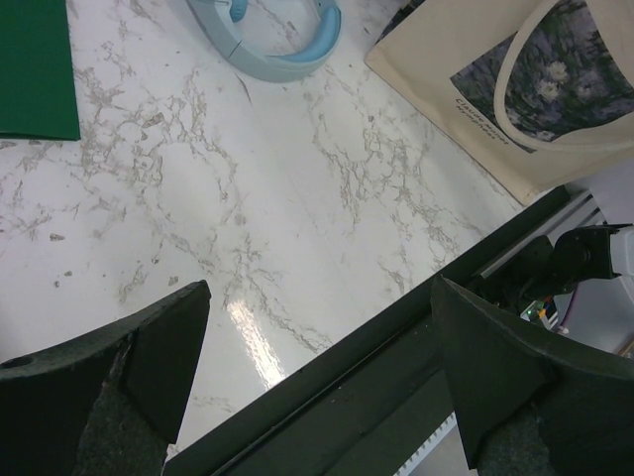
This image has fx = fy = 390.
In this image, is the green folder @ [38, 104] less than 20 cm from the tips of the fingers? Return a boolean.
false
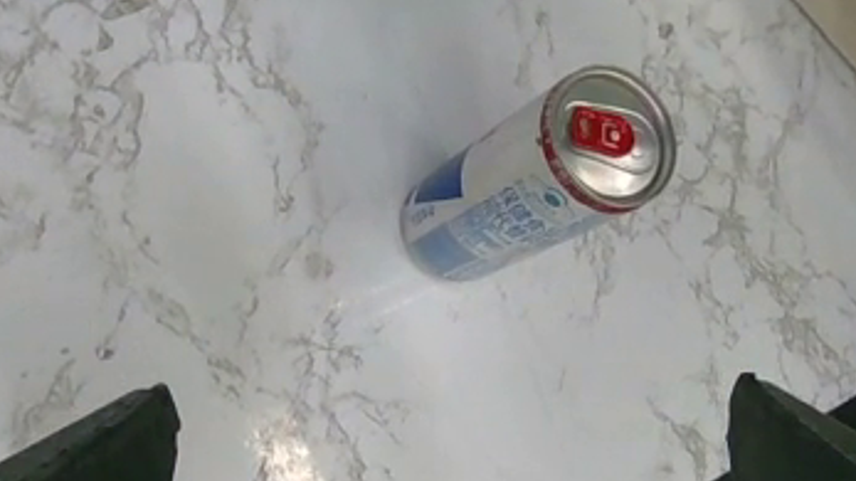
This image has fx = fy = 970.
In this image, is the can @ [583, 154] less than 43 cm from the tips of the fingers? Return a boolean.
true
